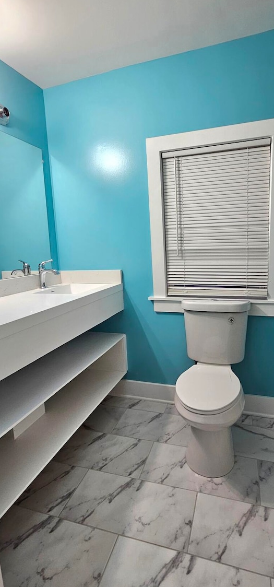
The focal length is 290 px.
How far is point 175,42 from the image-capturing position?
66.1 inches

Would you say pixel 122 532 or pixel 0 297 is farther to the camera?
pixel 0 297

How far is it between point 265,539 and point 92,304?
132 centimetres

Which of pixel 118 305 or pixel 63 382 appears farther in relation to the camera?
pixel 118 305

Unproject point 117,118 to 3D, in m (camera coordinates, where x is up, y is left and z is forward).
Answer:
(1.16, 0.13, 1.96)

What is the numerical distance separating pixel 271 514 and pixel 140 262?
153 cm

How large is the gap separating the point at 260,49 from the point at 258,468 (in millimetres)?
2250

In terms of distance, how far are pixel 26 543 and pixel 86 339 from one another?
118cm

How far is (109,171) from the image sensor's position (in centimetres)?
203

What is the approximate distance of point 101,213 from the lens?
2.09 m

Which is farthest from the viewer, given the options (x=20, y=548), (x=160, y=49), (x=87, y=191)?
(x=87, y=191)

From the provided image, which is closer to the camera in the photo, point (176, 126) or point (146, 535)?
point (146, 535)

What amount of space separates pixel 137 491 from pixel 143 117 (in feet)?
7.01

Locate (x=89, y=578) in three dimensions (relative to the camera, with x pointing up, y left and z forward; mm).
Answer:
(-1010, 168, 1041)

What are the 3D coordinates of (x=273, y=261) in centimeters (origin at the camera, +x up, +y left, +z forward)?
(19, -81, 173)

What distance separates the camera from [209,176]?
1.82 meters

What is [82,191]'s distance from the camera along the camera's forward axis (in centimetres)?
213

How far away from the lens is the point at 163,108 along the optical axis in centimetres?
185

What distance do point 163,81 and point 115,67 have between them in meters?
0.34

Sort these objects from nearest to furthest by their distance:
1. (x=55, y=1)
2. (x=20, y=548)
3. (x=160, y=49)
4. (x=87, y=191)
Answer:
(x=20, y=548)
(x=55, y=1)
(x=160, y=49)
(x=87, y=191)

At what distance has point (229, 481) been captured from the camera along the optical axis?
141 centimetres

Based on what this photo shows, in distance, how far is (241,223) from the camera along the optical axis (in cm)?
179

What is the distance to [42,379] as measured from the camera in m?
1.50
